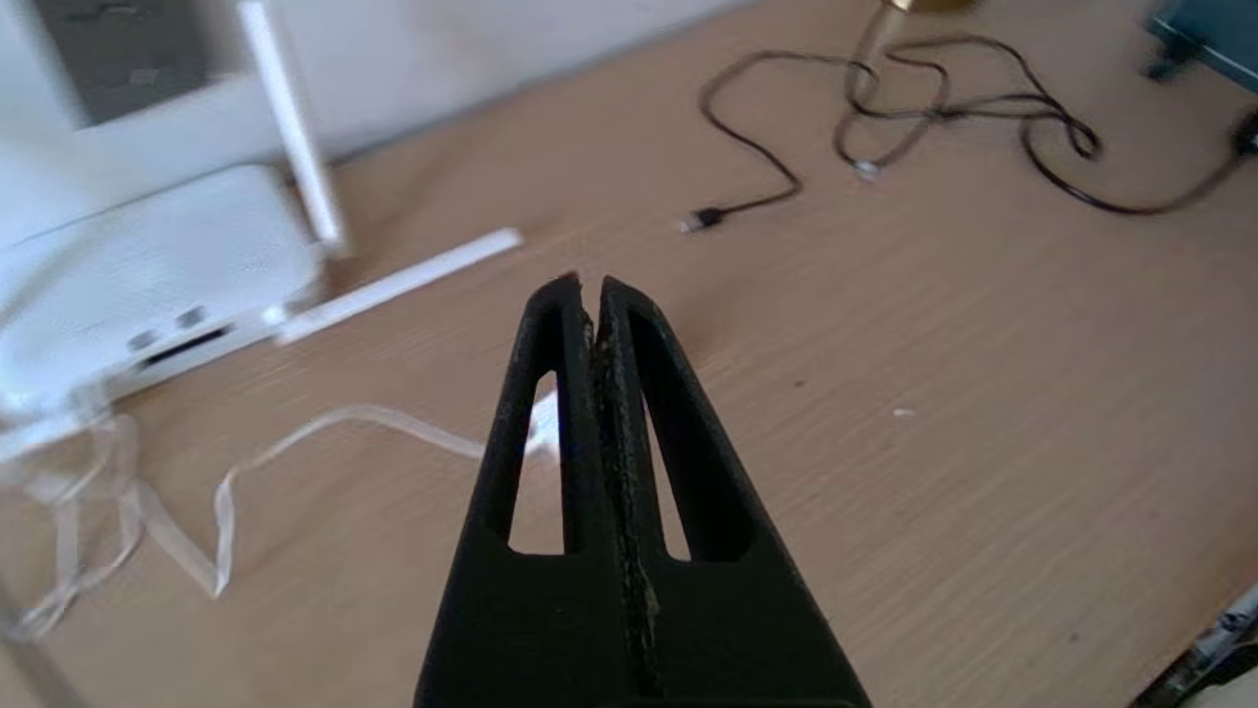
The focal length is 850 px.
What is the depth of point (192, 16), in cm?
48.3
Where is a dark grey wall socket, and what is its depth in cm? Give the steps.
Location: (113, 10)
Edges: (55, 57), (197, 16)
Apparent size = √((197 − 55)² + (57 − 16)²) = 148 px
Real size ≈ 7.8 cm
Depth = focal length × real size ÷ apparent size = 850 × 7.8 ÷ 148 = 44.8 cm
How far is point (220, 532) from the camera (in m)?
0.456
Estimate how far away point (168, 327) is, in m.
0.495
